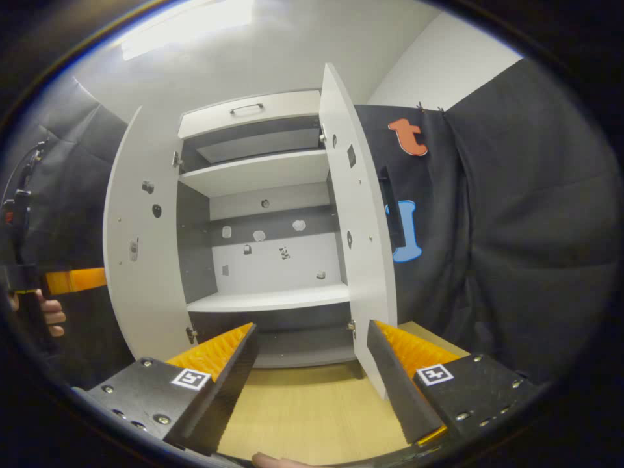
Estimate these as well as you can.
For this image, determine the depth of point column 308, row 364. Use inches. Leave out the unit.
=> 20.5
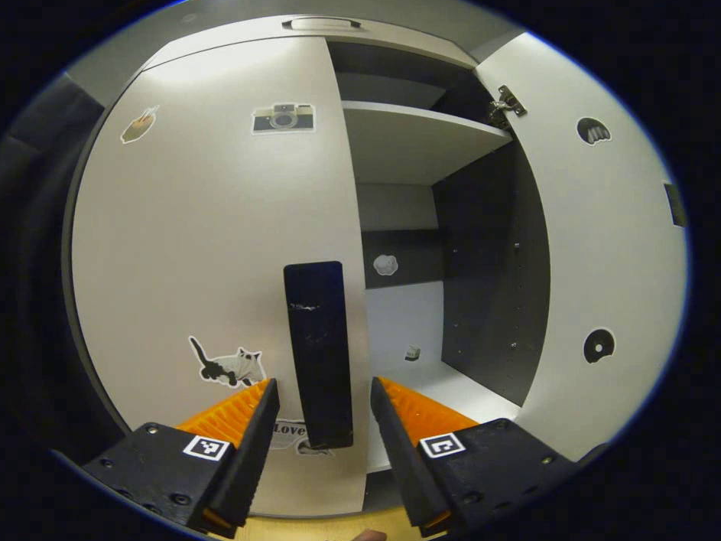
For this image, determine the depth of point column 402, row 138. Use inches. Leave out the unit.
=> 10.9
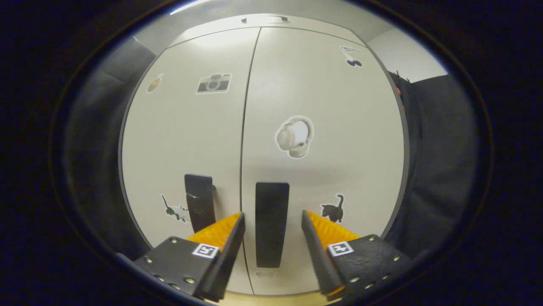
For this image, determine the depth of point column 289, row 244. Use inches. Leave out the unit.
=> 6.1
